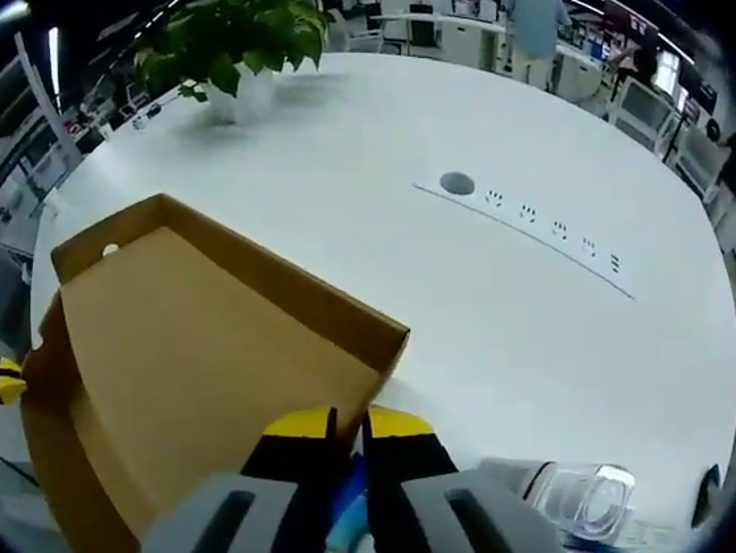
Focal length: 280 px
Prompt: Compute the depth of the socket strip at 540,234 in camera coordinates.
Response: 25.1 centimetres.

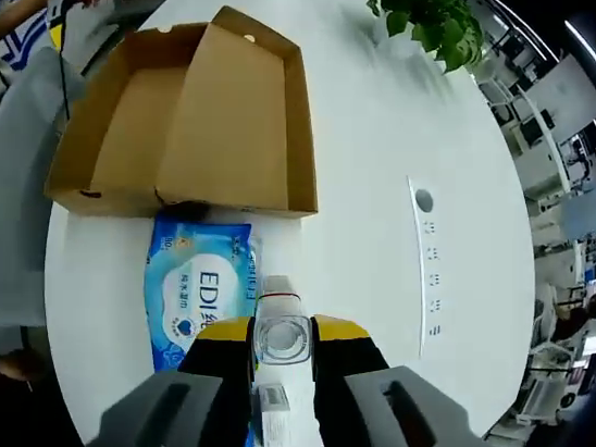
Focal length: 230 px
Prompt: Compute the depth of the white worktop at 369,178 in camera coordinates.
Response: 32.0 centimetres.

